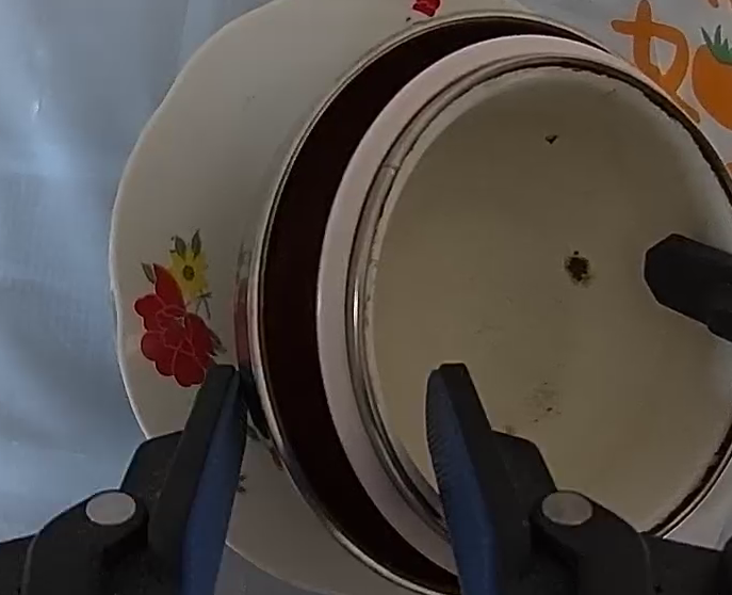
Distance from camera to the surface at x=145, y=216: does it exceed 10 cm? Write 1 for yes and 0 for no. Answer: 1
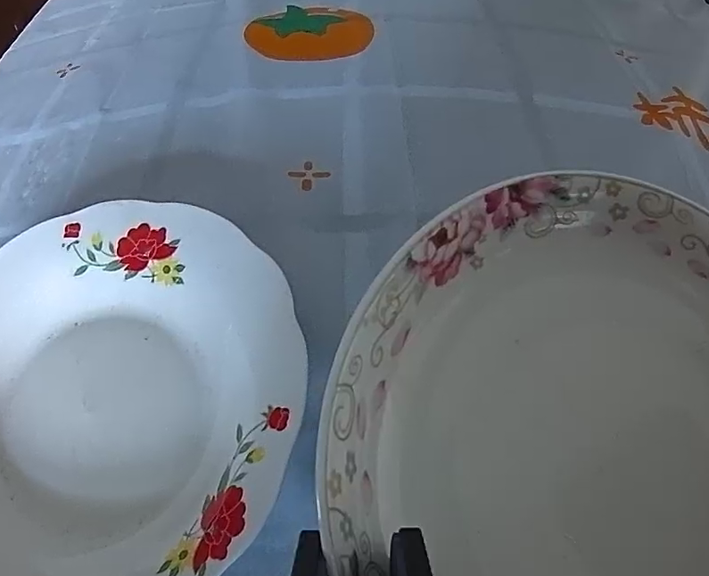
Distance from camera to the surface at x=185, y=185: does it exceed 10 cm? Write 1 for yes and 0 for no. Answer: 1
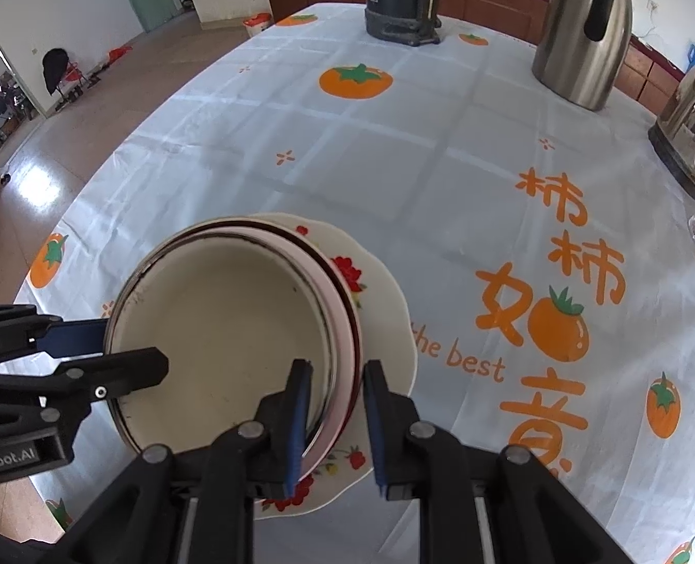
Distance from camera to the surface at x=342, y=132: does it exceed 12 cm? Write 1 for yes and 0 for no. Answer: 1
